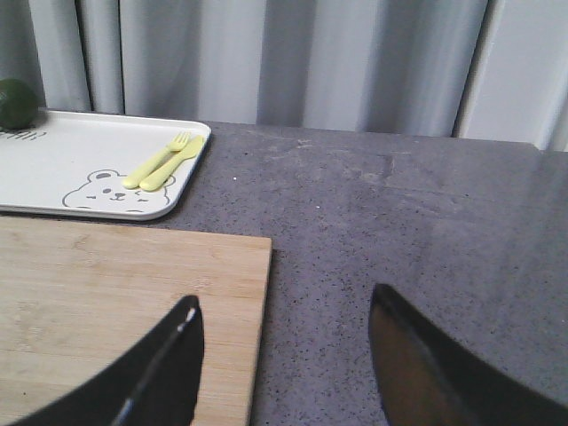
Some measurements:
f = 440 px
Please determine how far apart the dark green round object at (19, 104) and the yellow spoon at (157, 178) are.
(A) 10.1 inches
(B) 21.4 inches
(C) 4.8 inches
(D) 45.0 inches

(A)

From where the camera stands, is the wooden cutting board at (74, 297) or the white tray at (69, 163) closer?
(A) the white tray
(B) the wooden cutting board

(B)

